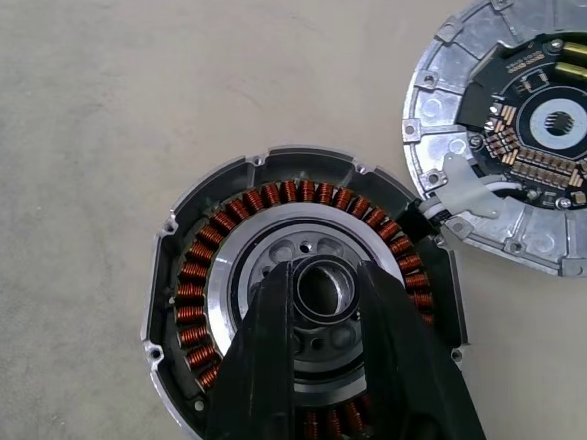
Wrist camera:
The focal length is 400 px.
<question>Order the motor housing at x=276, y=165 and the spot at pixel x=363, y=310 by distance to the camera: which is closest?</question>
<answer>The spot at pixel x=363, y=310 is nearer.</answer>
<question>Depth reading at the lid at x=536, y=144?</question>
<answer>Depth: 12.6 centimeters.</answer>
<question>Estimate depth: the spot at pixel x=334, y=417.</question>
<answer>It's roughly 9.4 centimeters from the lens.</answer>
